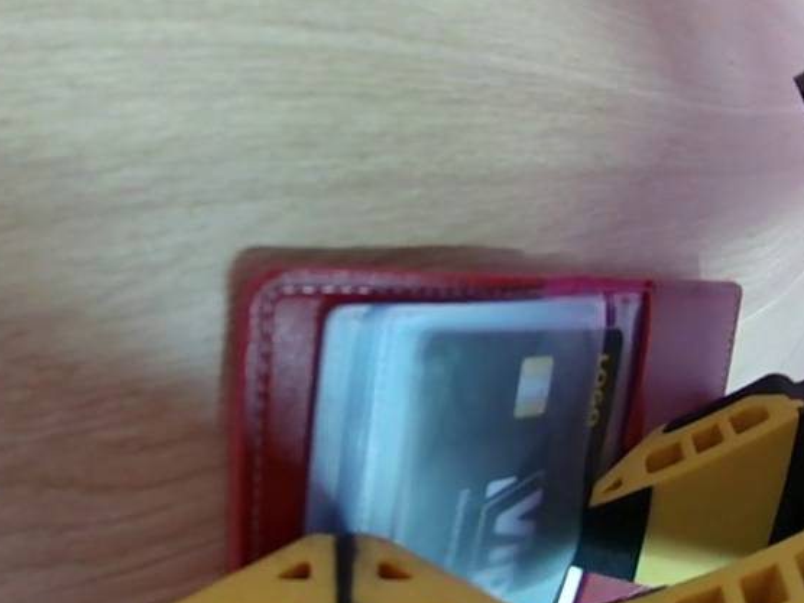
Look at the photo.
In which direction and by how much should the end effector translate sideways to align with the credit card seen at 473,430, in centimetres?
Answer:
right 2.2 cm
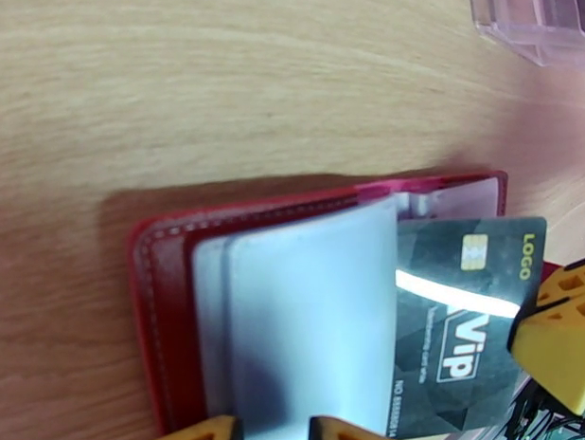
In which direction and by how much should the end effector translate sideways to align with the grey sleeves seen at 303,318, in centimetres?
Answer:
right 0.6 cm
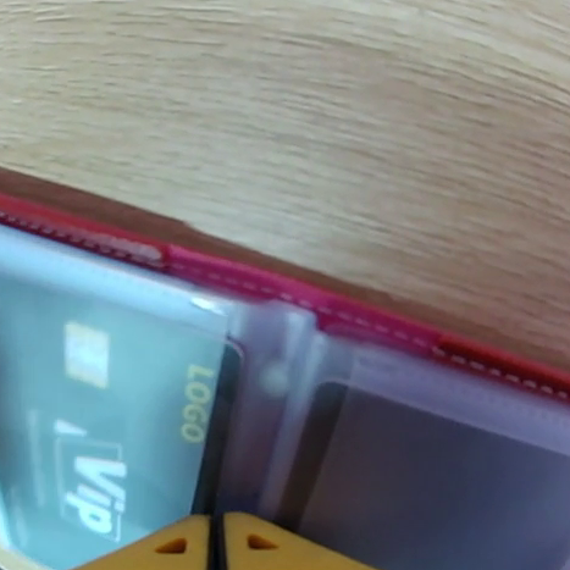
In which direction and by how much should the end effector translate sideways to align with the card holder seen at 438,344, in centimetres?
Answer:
right 3.0 cm
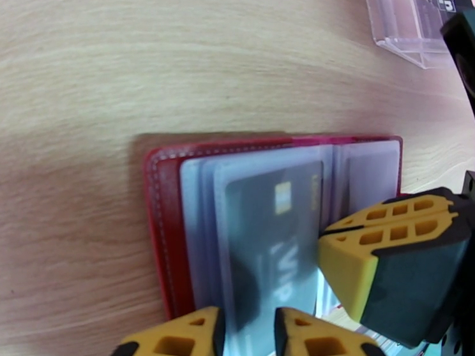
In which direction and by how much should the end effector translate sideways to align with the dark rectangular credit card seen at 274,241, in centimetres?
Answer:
right 0.9 cm
